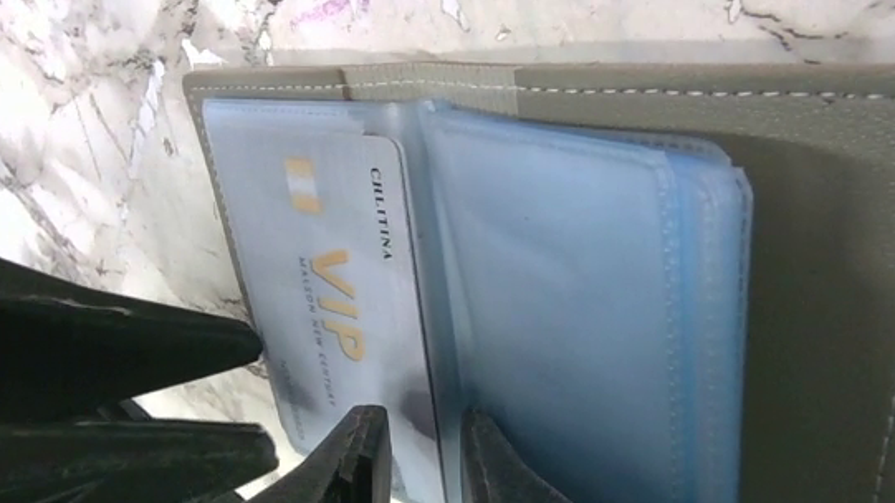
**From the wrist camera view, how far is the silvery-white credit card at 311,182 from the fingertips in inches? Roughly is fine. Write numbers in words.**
Two inches.

